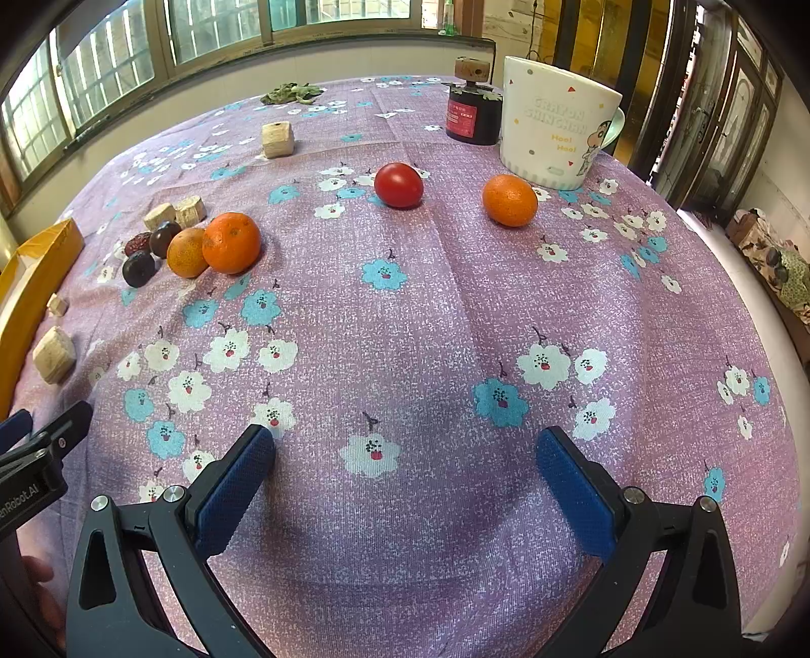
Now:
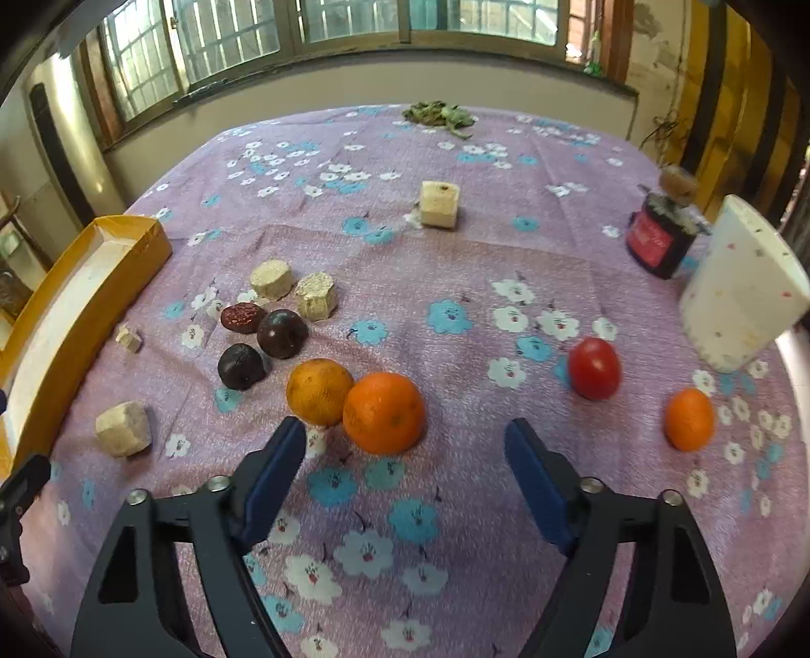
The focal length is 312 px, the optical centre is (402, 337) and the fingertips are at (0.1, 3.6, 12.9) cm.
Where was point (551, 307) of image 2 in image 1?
[367, 173]
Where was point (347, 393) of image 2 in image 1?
[203, 234]
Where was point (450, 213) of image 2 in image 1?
[284, 139]
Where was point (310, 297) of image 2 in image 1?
[184, 209]
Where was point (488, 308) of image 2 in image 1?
[314, 183]
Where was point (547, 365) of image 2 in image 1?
[361, 198]
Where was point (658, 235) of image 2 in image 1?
[464, 109]
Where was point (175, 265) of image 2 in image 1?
[88, 249]
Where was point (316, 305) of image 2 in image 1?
[189, 214]
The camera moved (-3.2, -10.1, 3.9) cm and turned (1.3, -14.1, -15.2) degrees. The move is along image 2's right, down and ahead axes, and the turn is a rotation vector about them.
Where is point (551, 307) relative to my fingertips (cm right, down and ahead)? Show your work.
Match in image 1: (367, 173)
Lens distortion: too large to triangulate
Depth by eye ≈ 17.8 cm
Right of the camera ≈ 9.3 cm
Down from the camera ≈ -1.9 cm
Offset = (right, down, depth) − fingertips = (9.3, -1.9, 17.8) − (0.1, 3.6, 12.9) = (9.2, -5.5, 4.9) cm
Would closing now pinch that exact spot? no
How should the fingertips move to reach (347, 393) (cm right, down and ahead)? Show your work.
Match in image 1: (203, 234)
Lens distortion: too large to triangulate
Depth by eye ≈ 13.3 cm
Right of the camera = (x − centre x) × depth ÷ focal length = (347 − 402) × 13.3 ÷ 312 = -2.3 cm
Down from the camera = (y − centre y) × depth ÷ focal length = (393 − 337) × 13.3 ÷ 312 = 2.4 cm
Offset = (right, down, depth) − fingertips = (-2.3, 2.4, 13.3) − (0.1, 3.6, 12.9) = (-2.4, -1.2, 0.4) cm
Would closing now pinch that exact spot? maybe
